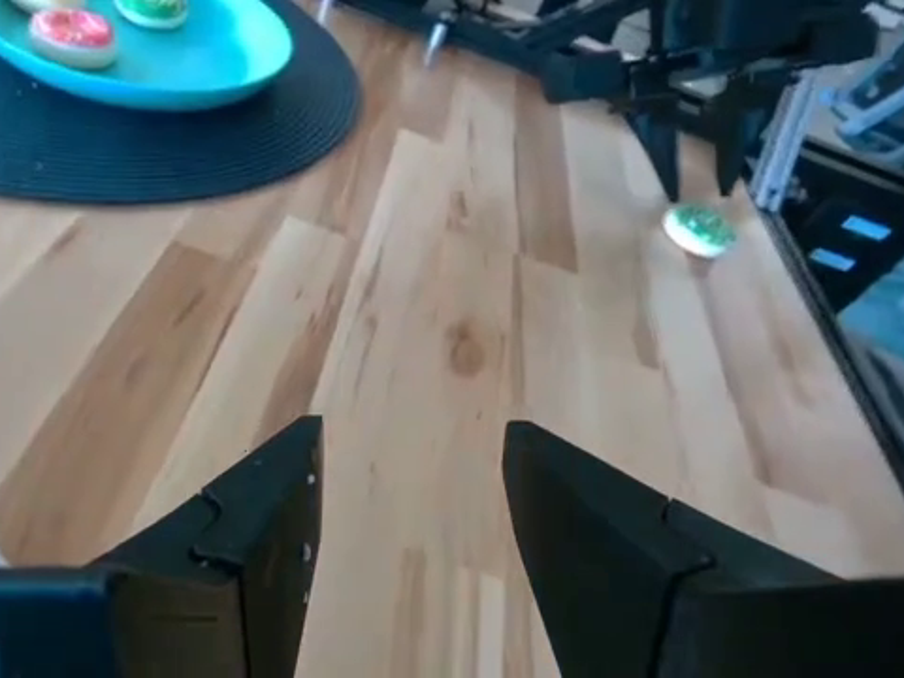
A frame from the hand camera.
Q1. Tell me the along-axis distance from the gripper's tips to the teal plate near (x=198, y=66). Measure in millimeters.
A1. about 350 millimeters

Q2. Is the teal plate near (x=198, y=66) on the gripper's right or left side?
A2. left

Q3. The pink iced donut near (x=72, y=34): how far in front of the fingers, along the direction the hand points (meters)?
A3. about 0.297 meters

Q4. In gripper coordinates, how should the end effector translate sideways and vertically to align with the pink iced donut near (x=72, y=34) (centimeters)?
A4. left 18.7 centimeters, up 10.5 centimeters

